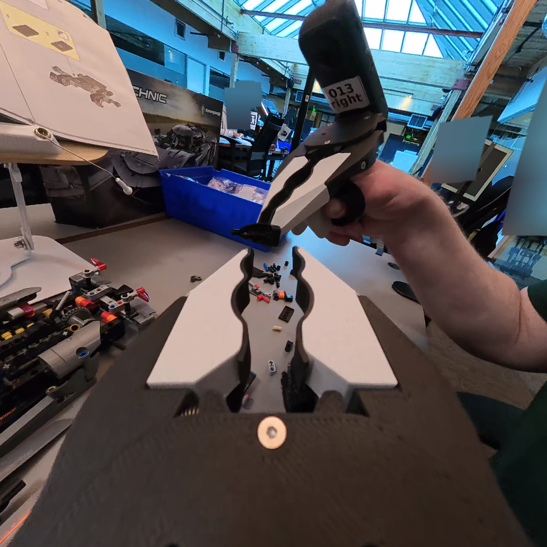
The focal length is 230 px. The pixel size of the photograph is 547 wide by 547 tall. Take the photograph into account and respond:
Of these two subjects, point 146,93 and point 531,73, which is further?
point 531,73

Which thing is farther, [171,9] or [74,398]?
[171,9]

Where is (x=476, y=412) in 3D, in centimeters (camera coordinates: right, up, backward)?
(30.7, -21.1, -34.7)

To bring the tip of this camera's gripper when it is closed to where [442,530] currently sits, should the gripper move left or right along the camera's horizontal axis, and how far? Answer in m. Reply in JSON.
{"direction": "right", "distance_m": 0.027}

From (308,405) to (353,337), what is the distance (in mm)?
185

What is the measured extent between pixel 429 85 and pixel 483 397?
691.2 centimetres

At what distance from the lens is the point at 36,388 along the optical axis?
18.8 centimetres

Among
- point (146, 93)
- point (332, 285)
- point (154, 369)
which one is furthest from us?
point (146, 93)

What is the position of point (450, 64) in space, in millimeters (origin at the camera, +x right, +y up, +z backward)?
(3538, 4188, -4593)

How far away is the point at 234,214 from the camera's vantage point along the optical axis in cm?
48.6

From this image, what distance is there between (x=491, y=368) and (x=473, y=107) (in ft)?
10.708

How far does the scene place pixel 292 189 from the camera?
0.698ft

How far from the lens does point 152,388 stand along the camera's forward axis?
0.062 meters

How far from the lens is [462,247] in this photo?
9.81 inches

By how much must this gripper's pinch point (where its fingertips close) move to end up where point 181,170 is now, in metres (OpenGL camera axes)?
(-0.222, 0.233, -0.402)

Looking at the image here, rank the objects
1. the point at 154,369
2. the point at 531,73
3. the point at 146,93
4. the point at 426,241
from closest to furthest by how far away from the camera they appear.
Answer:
the point at 154,369 < the point at 426,241 < the point at 146,93 < the point at 531,73

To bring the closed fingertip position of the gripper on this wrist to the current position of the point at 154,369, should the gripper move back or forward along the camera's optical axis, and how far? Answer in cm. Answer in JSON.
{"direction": "back", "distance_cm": 8.6}

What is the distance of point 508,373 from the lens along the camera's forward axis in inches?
59.93

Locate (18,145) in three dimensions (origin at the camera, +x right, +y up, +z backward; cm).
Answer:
(-24.3, 12.2, -21.8)

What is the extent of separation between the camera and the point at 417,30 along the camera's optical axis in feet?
13.879

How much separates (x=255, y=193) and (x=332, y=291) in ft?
1.910

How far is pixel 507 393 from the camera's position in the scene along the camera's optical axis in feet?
4.422

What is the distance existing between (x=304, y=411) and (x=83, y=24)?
550mm

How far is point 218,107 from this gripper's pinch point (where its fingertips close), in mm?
635

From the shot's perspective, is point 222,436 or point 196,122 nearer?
point 222,436

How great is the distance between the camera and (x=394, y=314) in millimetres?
421

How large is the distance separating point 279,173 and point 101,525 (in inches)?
9.25
